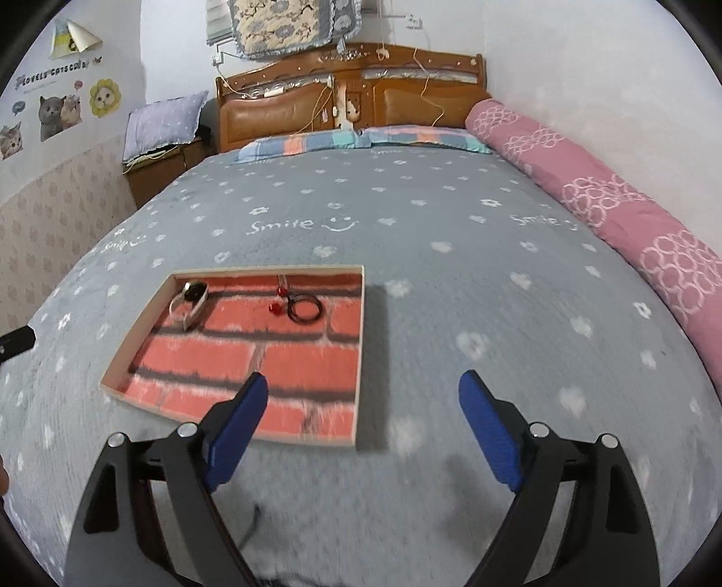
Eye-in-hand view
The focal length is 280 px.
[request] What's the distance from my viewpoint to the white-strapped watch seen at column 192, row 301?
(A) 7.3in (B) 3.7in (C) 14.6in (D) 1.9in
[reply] (C) 14.6in
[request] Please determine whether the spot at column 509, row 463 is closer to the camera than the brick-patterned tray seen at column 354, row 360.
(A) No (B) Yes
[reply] (B) Yes
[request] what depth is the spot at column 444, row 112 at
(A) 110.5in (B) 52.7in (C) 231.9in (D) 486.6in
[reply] (B) 52.7in
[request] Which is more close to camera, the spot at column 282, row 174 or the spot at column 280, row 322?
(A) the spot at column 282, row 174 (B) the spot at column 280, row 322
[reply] (B) the spot at column 280, row 322
